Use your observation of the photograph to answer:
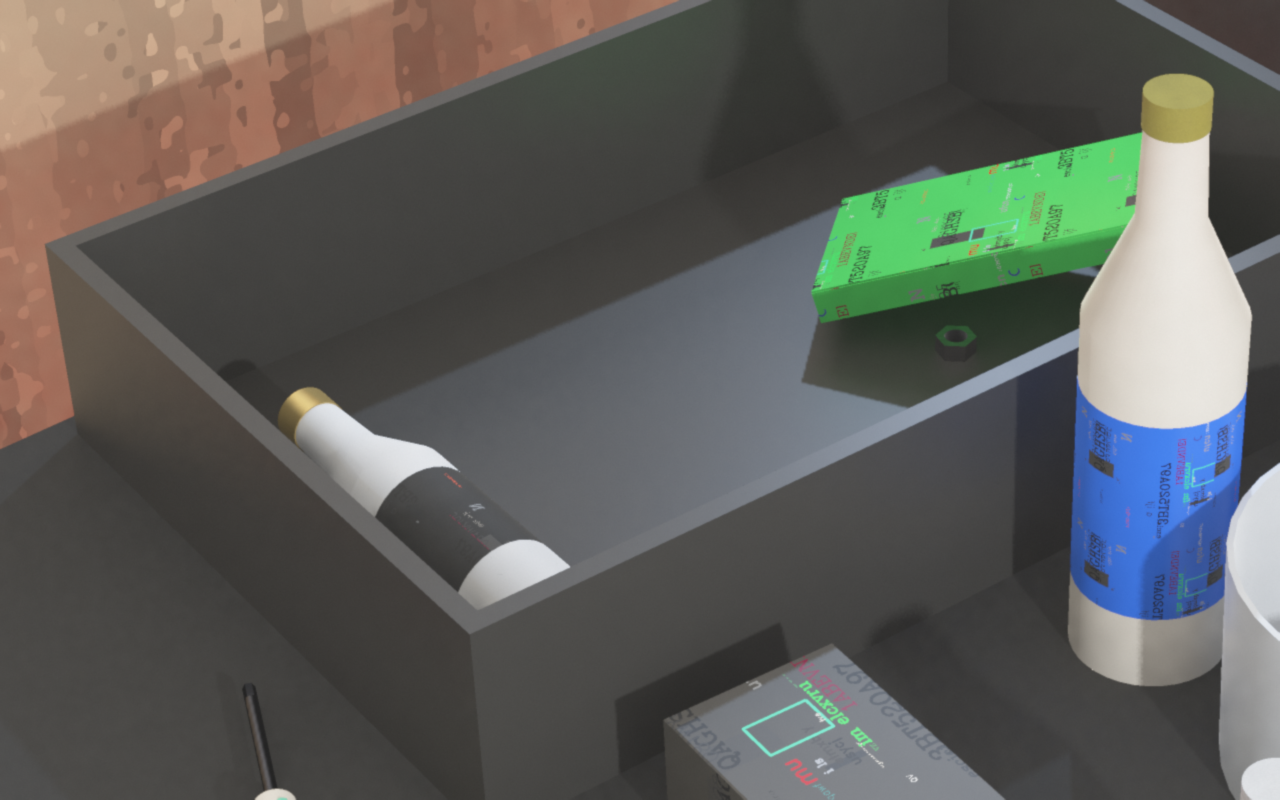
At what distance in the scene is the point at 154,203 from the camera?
5.757ft

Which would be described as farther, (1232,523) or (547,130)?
(547,130)

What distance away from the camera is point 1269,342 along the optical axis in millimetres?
1701

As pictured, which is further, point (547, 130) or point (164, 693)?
point (547, 130)

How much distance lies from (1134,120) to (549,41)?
429mm

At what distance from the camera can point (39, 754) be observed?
1586 mm

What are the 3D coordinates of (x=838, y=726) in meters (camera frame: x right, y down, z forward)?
(0.087, 0.143, 1.479)

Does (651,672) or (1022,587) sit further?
(1022,587)

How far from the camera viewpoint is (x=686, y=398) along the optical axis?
1794mm

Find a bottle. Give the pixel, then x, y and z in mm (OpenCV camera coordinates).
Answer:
(1159, 416), at (231, 7, 1501)

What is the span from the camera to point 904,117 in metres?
2.02

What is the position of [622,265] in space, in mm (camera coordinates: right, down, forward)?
(-10, -76, 1902)

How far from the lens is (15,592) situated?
5.537ft

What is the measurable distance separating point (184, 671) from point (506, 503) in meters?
0.20

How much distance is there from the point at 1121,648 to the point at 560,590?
283mm

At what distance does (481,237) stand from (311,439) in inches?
8.64

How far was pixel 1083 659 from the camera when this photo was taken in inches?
63.26

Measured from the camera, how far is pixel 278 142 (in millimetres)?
2060
